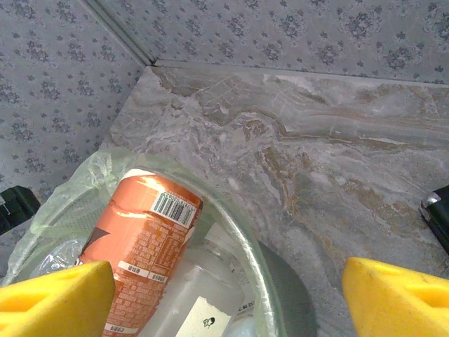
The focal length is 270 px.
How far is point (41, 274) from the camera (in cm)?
24.6
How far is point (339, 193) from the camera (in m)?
0.429
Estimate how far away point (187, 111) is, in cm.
65.1
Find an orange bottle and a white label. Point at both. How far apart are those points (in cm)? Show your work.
Orange bottle: at (142, 232), depth ≈ 15.5 cm
White label: at (205, 321), depth ≈ 18.0 cm
Gap in the image plane ≈ 7.3 cm
Depth gap = 18.0 - 15.5 = 2.5 cm
Distance = sqrt(gap in the image plane^2 + depth gap^2) = sqrt(7.3^2 + 2.5^2) = 7.7 cm
